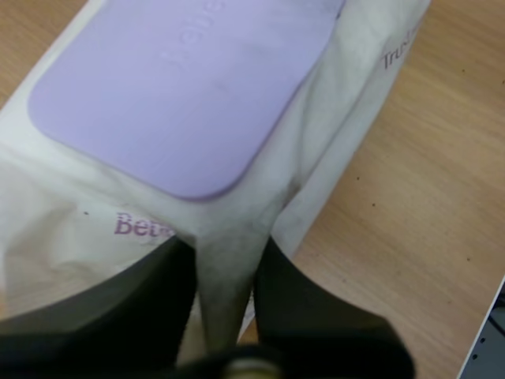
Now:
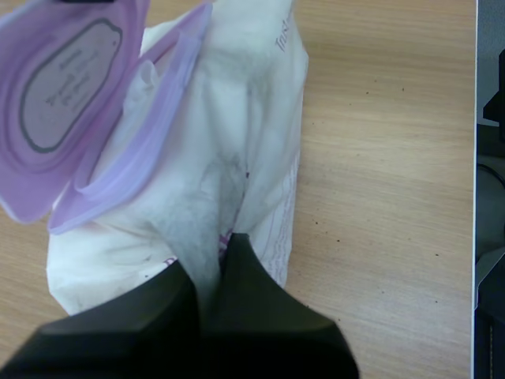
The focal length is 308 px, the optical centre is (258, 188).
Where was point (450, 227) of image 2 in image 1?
[493, 238]
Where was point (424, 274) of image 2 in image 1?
[448, 272]
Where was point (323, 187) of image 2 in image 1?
[379, 147]
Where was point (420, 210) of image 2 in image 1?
[470, 210]
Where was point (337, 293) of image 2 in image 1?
[352, 254]
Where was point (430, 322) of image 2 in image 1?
[434, 319]
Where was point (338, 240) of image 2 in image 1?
[373, 204]
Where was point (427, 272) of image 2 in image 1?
[451, 271]
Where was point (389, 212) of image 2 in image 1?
[437, 198]
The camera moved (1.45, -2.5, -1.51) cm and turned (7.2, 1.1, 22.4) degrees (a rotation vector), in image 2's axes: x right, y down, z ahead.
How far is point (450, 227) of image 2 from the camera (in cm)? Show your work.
In image 1: (493, 238)
Lens distortion: small
With the camera's turn undone = (493, 238) rotated by (-7.2, -1.1, -22.4) degrees = (495, 184)
Parallax in x = 495 - 450 = 45 px
Pixels from centre = 495 - 258 = 237 px
Depth = (focal length · move right - pixels from centre · move ahead) / parallax = (308 · 1.45 - 237 · (-1.51)) / 45 = (446.6 - (-357.87)) / 45 = 804.47 / 45 = 17.9 cm
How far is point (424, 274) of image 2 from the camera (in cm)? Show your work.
In image 1: (448, 272)
Lens distortion: small
With the camera's turn undone = (448, 272) rotated by (-7.2, -1.1, -22.4) degrees = (470, 232)
Parallax in x = 470 - 424 = 46 px
Pixels from centre = 470 - 258 = 212 px
Depth = (focal length · move right - pixels from centre · move ahead) / parallax = (308 · 1.45 - 212 · (-1.51)) / 46 = (446.6 - (-320.12)) / 46 = 766.72 / 46 = 16.7 cm
